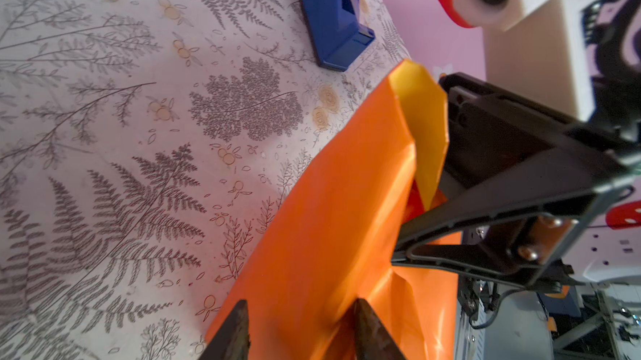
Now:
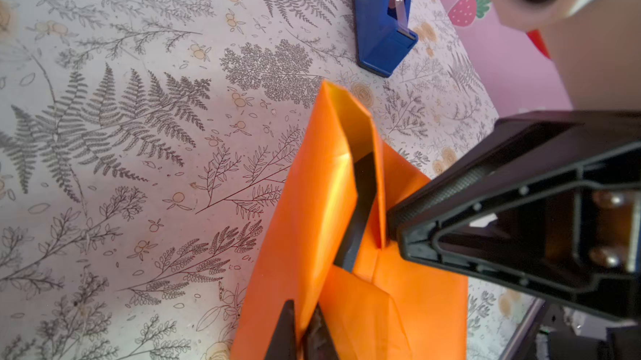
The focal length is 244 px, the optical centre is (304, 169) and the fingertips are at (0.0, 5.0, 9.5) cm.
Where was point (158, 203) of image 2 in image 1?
[193, 321]
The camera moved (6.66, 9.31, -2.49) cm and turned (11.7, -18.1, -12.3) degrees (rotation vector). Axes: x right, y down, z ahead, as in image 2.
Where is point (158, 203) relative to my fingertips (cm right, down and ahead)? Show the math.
Same point in image 1: (193, 321)
Lens distortion: small
Corrected for the turn = (193, 321) rotated by (-11.7, 18.1, 12.3) degrees = (232, 356)
Shift in y = 356 - 203 = 153 px
Pixels from centre = 356 - 169 = 187 px
Depth = (focal length × move down - pixels from centre × move ahead) / shift = (244 × 9.31 - 187 × (-2.49)) / 153 = (2271.64 - (-465.63)) / 153 = 2737.27 / 153 = 17.9 cm
Right of the camera ≈ -10.7 cm
Down from the camera ≈ 2.3 cm
Offset = (right, down, depth) - fingertips = (-10.7, 2.3, 17.9) - (0.0, 5.0, 9.5) = (-10.7, -2.7, 8.4) cm
Between the fingers? no
